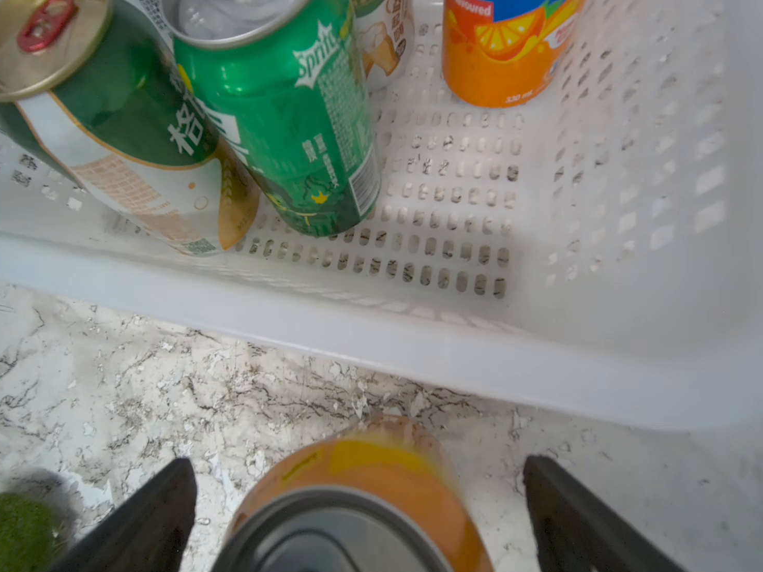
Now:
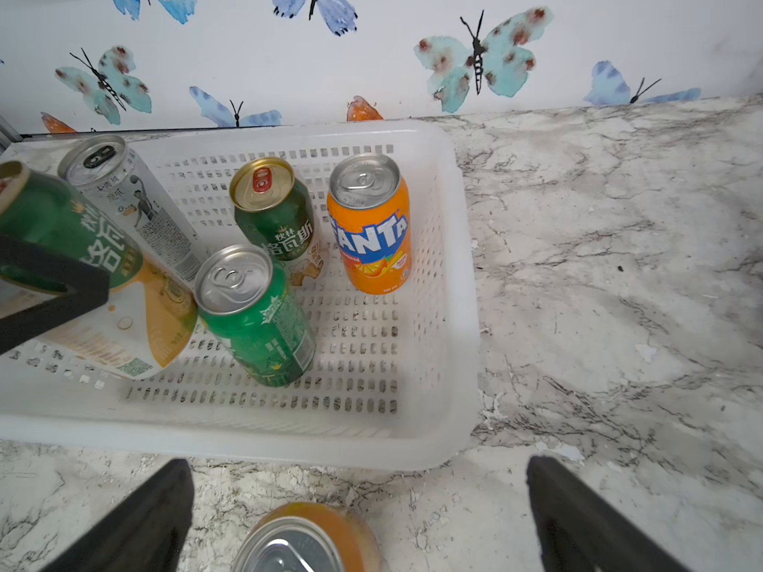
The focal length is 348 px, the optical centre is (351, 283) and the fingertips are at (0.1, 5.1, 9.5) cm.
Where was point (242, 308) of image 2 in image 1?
[258, 30]
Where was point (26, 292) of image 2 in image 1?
out of view
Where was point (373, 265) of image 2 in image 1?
[514, 25]
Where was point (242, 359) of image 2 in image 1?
[262, 173]
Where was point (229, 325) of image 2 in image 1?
[234, 79]
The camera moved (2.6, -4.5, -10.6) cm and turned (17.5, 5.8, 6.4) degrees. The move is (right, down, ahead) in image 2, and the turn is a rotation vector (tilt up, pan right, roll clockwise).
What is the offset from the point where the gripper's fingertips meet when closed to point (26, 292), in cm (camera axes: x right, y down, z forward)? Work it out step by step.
Same point in image 1: out of view, so can't triangulate
Estimated depth ≈ 14.2 cm
Right of the camera = (x − centre x) × depth / focal length = (26 − 351) × 14.2 / 348 = -13.3 cm
Down from the camera = (y − centre y) × depth / focal length = (292 − 283) × 14.2 / 348 = 0.4 cm
Offset = (right, down, depth) − fingertips = (-13.3, 0.4, 14.2) − (0.1, 5.1, 9.5) = (-13.4, -4.7, 4.7) cm
Is that point where the fingertips would close? no
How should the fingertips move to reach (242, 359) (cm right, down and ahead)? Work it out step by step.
Same point in image 1: (262, 173)
Lens distortion: small, but non-square pixels can throw off triangulation
Estimated depth ≈ 25.0 cm
Right of the camera ≈ -7.9 cm
Down from the camera ≈ 5.1 cm
Offset = (right, down, depth) − fingertips = (-7.9, 5.1, 25.0) − (0.1, 5.1, 9.5) = (-8.0, 0.0, 15.5) cm
Is that point where the fingertips would close? no
